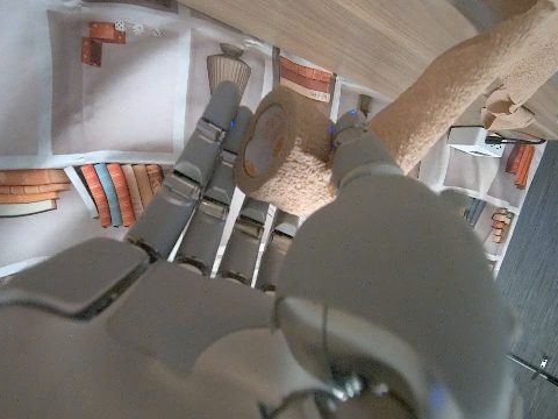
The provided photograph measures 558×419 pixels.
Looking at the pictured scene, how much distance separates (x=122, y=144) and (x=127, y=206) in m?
0.093

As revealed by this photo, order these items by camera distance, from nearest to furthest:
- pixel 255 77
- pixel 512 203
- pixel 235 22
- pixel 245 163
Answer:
1. pixel 245 163
2. pixel 235 22
3. pixel 255 77
4. pixel 512 203

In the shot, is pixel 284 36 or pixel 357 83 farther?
pixel 357 83

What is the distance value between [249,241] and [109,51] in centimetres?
40.2

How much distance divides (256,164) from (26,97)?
42.7 cm

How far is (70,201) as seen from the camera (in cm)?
38.5

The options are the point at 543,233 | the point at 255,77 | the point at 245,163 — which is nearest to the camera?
the point at 245,163

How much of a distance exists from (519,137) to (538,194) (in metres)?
1.071

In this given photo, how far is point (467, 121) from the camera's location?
0.687 m

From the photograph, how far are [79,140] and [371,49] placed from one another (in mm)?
465

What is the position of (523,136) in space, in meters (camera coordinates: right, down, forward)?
(0.598, -0.164, 0.708)

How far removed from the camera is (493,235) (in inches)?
34.20

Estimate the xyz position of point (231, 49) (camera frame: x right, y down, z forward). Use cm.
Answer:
(-8.1, -24.5, 43.2)

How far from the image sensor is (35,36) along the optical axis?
32.7 cm

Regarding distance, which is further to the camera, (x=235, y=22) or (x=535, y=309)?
(x=535, y=309)

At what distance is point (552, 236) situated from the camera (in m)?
1.477

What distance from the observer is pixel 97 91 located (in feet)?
1.177

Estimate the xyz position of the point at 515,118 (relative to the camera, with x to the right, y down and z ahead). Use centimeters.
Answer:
(43.0, -15.4, 52.6)

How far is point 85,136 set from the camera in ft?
1.197

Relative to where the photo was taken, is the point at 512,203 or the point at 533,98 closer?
the point at 533,98

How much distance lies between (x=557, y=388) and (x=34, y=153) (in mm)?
2321

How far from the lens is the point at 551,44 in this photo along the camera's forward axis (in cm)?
33.9

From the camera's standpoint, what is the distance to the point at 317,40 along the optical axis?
0.428m
